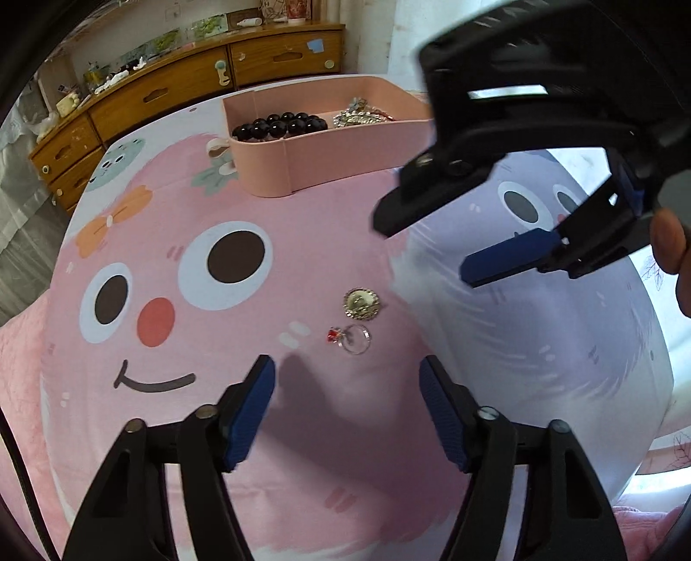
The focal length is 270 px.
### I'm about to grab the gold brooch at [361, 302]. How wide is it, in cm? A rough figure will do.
2 centimetres.

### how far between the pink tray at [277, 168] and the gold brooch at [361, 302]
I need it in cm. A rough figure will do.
11 centimetres.

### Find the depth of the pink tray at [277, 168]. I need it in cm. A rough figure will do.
17 centimetres.

